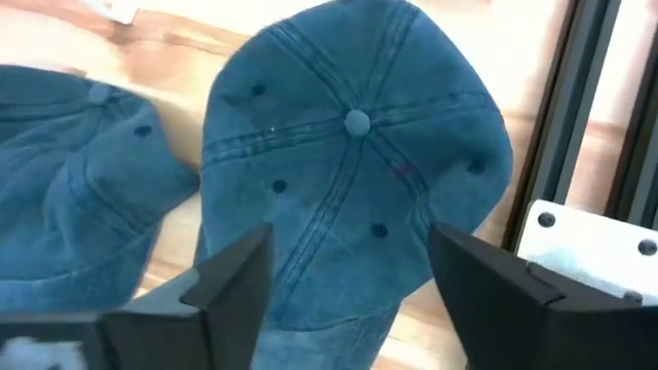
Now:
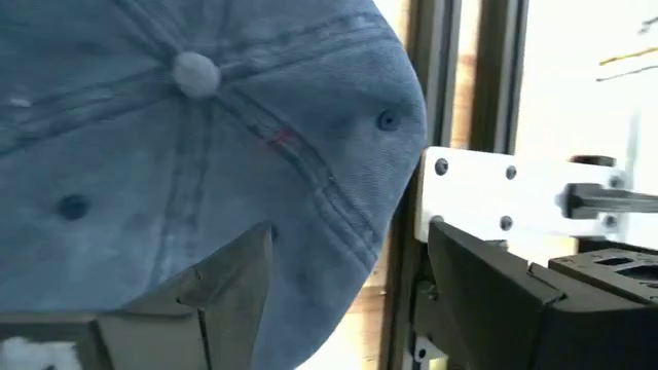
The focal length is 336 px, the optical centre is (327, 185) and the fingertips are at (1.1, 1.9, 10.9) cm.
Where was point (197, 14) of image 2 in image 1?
[365, 88]
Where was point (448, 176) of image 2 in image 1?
[553, 228]
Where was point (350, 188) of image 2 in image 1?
[436, 208]
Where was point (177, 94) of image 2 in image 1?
[345, 132]
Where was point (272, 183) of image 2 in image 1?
[392, 197]
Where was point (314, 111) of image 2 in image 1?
[426, 153]
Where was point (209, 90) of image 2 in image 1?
[362, 133]
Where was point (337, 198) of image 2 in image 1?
[427, 213]
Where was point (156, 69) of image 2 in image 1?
[337, 118]
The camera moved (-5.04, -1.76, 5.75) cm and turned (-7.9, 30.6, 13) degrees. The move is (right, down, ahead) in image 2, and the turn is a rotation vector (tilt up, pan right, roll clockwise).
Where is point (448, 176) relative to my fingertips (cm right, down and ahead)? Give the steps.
Match in image 1: (553, 228)
Lens distortion: small
Without the rotation = (553, 228) rotated by (7.9, -30.6, -13) degrees = (346, 153)
Parallax in x = 346 - 448 = -102 px
Pixels from centre = 346 - 327 = 19 px
Depth = (focal length · move right - pixels from centre · move ahead) / parallax = (336 · (-5.04) - 19 · 5.75) / (-102) = (-1693.44 - 109.25) / (-102) = -1802.69 / (-102) = 17.7 cm
Right of the camera = (x - centre x) · depth / focal length = (448 - 327) · 17.7 / 336 = 6.4 cm
Down from the camera = (y - centre y) · depth / focal length = (176 - 185) · 17.7 / 336 = -0.5 cm
Offset = (right, down, depth) - fingertips = (6.4, -0.5, 17.7) - (1.1, 1.9, 10.9) = (5.3, -2.4, 6.8) cm
Would closing now pinch that exact spot? no
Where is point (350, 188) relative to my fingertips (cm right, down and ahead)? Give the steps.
Match in image 1: (436, 208)
Lens distortion: small
Without the rotation = (436, 208) rotated by (7.9, -30.6, -13) degrees = (250, 157)
Parallax in x = 250 - 350 = -100 px
Pixels from centre = 250 - 327 = -77 px
Depth = (focal length · move right - pixels from centre · move ahead) / parallax = (336 · (-5.04) - (-77) · 5.75) / (-100) = (-1693.44 - (-442.75)) / (-100) = -1250.69 / (-100) = 12.5 cm
Right of the camera = (x - centre x) · depth / focal length = (350 - 327) · 12.5 / 336 = 0.9 cm
Down from the camera = (y - centre y) · depth / focal length = (188 - 185) · 12.5 / 336 = 0.1 cm
Offset = (right, down, depth) - fingertips = (0.9, 0.1, 12.5) - (1.1, 1.9, 10.9) = (-0.2, -1.8, 1.6) cm
Would closing now pinch that exact spot? no
